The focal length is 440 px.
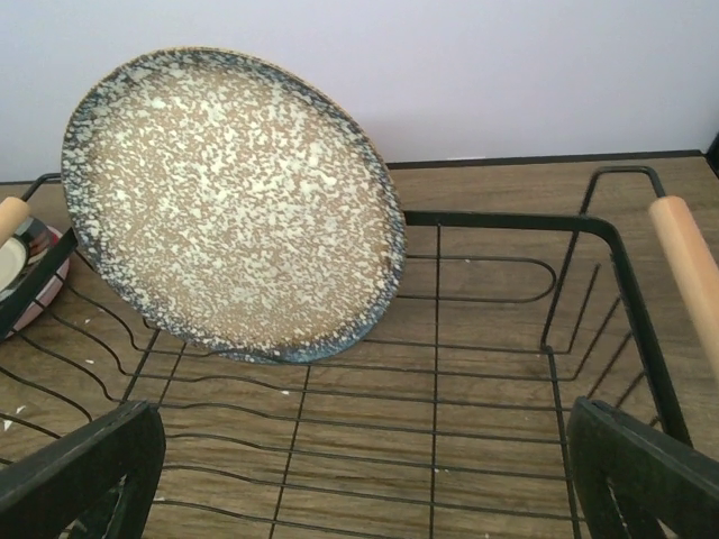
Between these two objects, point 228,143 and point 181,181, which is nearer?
point 228,143

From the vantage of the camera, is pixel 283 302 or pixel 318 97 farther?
pixel 283 302

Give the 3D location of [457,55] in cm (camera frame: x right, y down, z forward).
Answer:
(11.6, -24.9, 50.6)

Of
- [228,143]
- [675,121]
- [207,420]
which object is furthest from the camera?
[675,121]

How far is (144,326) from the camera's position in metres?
0.48

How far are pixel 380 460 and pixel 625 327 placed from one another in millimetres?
261

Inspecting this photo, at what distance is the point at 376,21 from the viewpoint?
486mm

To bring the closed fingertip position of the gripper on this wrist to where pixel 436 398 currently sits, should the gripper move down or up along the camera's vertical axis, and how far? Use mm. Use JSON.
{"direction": "down", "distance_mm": 76}

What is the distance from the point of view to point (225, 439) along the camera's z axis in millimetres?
356

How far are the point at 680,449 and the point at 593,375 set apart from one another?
0.36 m

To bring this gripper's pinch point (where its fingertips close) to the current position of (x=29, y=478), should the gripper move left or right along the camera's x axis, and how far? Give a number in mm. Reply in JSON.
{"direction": "left", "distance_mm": 47}

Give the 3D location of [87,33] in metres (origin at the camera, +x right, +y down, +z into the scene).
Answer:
(-0.328, -0.287, 0.525)

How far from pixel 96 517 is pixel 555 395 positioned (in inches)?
14.65

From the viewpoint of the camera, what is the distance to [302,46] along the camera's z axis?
1.691ft

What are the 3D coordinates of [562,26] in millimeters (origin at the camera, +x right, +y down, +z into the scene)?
(223, -265, 472)

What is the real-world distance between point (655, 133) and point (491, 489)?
498 millimetres

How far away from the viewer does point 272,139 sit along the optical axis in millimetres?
302

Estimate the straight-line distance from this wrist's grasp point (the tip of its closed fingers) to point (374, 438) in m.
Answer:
0.30

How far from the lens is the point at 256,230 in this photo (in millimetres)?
347

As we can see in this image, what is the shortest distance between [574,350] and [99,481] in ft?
1.35

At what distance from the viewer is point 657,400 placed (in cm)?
22.7

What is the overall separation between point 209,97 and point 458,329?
30.1 centimetres

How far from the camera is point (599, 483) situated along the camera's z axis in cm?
8.2

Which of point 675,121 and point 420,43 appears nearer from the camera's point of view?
point 420,43

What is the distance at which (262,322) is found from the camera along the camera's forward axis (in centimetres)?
40.3

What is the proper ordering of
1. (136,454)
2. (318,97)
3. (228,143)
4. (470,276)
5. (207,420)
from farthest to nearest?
(470,276)
(207,420)
(228,143)
(318,97)
(136,454)

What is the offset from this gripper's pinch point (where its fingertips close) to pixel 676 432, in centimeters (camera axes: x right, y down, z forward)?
(15.5, 4.5, 11.7)
